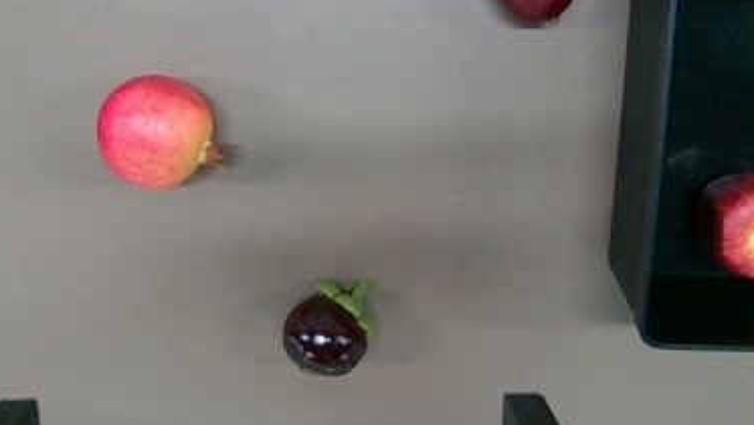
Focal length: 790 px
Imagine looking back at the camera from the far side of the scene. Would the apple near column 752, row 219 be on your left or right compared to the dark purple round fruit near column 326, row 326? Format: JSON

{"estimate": "left"}

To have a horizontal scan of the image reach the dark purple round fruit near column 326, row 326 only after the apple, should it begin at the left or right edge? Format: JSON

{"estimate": "right"}

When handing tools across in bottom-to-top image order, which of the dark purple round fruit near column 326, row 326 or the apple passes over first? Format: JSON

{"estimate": "the dark purple round fruit"}

